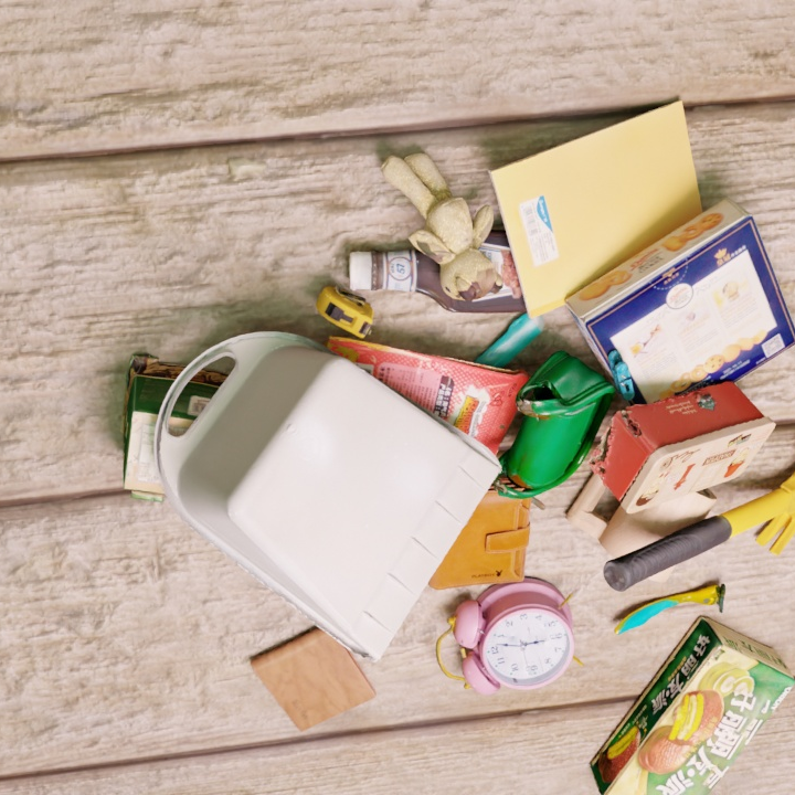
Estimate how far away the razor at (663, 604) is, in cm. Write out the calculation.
Edges: (620, 618), (724, 595)
True size across the view: about 11.9 cm
Size in pixels = sqrt((724 - 620)^2 + (618 - 595)^2) = 107 px
Focal length: about 1010 px
Depth = focal length * true size / size in pixels = 1010 * 11.9 / 107 = 112.3 cm
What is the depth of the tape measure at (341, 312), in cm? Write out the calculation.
Edges: (318, 294), (371, 324)
True size across the view: about 5.9 cm
Size in pixels = sqrt((371 - 318)^2 + (324 - 294)^2) = 61 px
Depth = focal length * true size / size in pixels = 1010 * 5.9 / 61 = 97.7 cm
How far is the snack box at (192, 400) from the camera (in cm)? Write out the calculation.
Edges: (151, 355), (151, 501)
True size across the view: about 13.9 cm
Size in pixels = 501 - 355 = 146 px
Depth = focal length * true size / size in pixels = 1010 * 13.9 / 146 = 96.2 cm
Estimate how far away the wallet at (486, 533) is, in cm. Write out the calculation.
Edges: (432, 577), (525, 576)
True size across the view: about 9.8 cm
Size in pixels = sqrt((525 - 432)^2 + (577 - 576)^2) = 93 px
Depth = focal length * true size / size in pixels = 1010 * 9.8 / 93 = 106.4 cm
